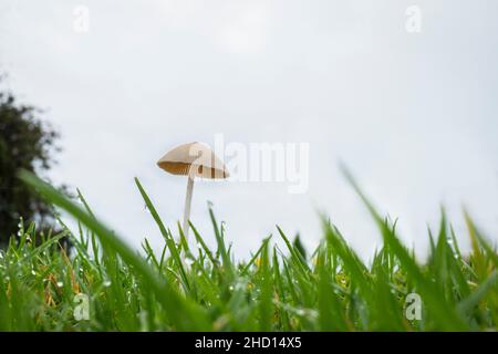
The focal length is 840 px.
How far do you reckon the mushroom @ (193, 168) is from the mushroom stem @ (187, 205) in millimeters? A rough figure will do. 16 mm
What's the camera's distance to the mushroom @ (193, 168) in millimeters? A rough figure will do. 297 mm
I'm about to grab the mushroom @ (193, 168). How wide is it in millimeters? A rough figure will do. 25 mm
